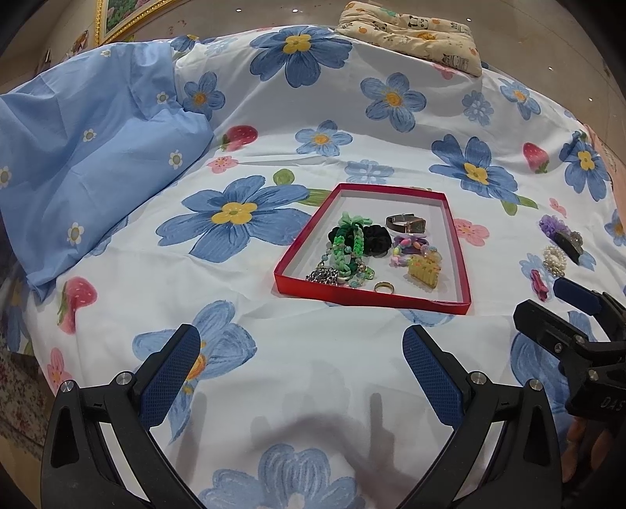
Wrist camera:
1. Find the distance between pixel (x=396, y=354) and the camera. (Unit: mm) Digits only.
159
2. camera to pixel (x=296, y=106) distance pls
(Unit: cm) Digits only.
55.8
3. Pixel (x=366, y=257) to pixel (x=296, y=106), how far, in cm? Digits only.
48.6
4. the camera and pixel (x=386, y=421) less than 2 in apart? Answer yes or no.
No
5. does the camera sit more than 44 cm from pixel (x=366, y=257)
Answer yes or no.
No
